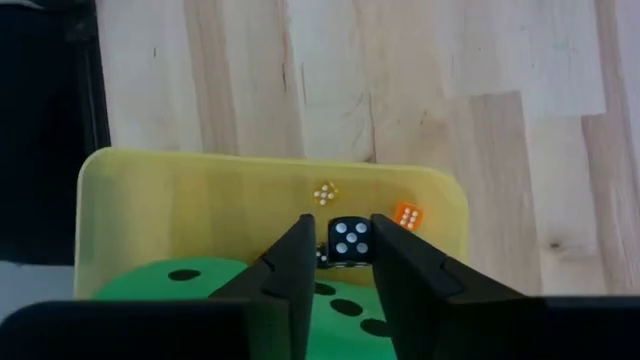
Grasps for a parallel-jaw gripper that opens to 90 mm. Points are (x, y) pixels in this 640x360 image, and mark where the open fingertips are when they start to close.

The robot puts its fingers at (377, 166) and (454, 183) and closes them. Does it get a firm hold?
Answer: No

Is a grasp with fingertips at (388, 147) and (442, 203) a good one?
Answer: No

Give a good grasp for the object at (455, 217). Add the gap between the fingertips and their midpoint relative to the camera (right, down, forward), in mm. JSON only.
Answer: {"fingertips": [[399, 202], [441, 151]], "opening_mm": 33, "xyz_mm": [52, 0, 167]}

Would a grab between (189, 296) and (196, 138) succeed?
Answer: Yes

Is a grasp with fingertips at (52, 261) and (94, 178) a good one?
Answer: No

